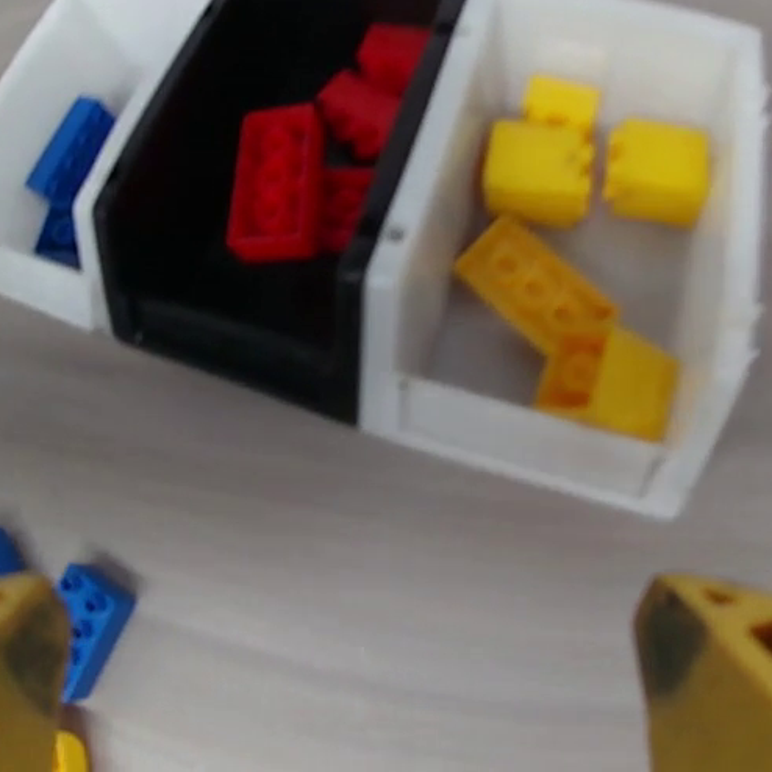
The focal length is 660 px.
Looking at the image, is the black bin near (x=222, y=330) to the left or to the right of the gripper's fingertips?
(A) left
(B) right
Answer: A
For the containers near (x=383, y=244), the stationary target, which direction must the black bin near (x=222, y=330) be moved horizontally in the image?
(A) left
(B) right
Answer: B
Does moving the gripper forward 34 centimetres result in the fingertips stopping short of the containers near (x=383, y=244)?
(A) Yes
(B) No
Answer: B
